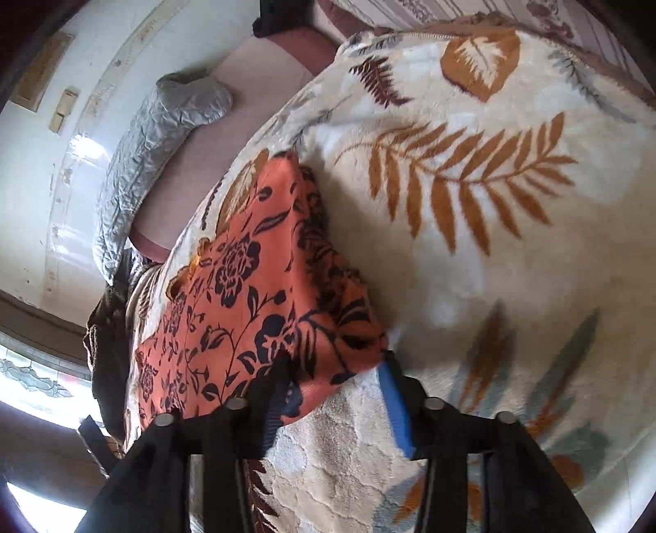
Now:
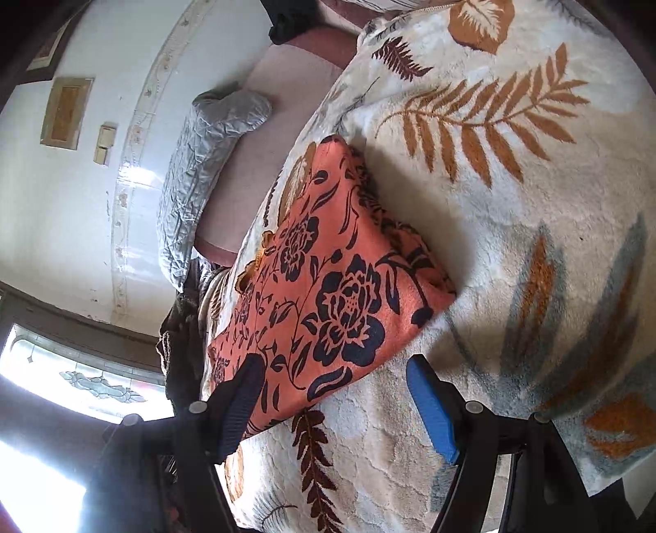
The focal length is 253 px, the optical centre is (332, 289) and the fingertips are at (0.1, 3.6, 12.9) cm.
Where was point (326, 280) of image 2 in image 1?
[268, 321]
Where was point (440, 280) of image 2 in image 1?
[374, 337]
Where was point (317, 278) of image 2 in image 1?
[257, 315]
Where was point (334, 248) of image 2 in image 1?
[278, 287]
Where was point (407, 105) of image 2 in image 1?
[379, 138]
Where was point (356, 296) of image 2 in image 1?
[293, 346]
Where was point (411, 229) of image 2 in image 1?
[359, 279]
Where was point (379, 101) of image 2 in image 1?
[348, 125]
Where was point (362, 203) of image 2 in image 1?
[300, 245]
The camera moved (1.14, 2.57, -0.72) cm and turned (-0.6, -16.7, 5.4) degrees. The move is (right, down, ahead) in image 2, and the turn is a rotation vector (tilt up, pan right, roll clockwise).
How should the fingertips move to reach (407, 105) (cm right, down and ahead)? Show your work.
Match in image 1: (379, 138)
Lens distortion: too large to triangulate
Depth by eye ≈ 16.0 cm
Right of the camera ≈ 6.1 cm
Down from the camera ≈ -15.1 cm
From the fingertips = (right, down, depth) − fingertips = (6.1, -15.1, 16.0) − (0.1, 3.6, 12.9) = (6.0, -18.7, 3.1) cm
Would closing now pinch that exact spot? no
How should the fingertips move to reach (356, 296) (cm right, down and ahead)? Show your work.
Match in image 1: (293, 346)
Lens distortion: small
With the camera's turn undone = (293, 346) rotated by (0.6, 16.7, -5.4) degrees = (373, 343)
Disparity in y = 343 − 296 = 47 px
Pixels from centre = 343 − 289 = 54 px
Depth = (focal length × move down − pixels from centre × move ahead) ÷ disparity = (253 × 2.57 − 54 × (-0.72)) ÷ 47 = (650.21 − (-38.88)) ÷ 47 = 689.09 ÷ 47 = 14.7 cm
Right of the camera = (x − centre x) × depth ÷ focal length = (356 − 332) × 14.7 ÷ 253 = 1.4 cm
Down from the camera = (y − centre y) × depth ÷ focal length = (296 − 289) × 14.7 ÷ 253 = 0.4 cm
From the fingertips = (right, down, depth) − fingertips = (1.4, 0.4, 14.7) − (0.1, 3.6, 12.9) = (1.3, -3.2, 1.8) cm
Would closing now pinch that exact spot? no
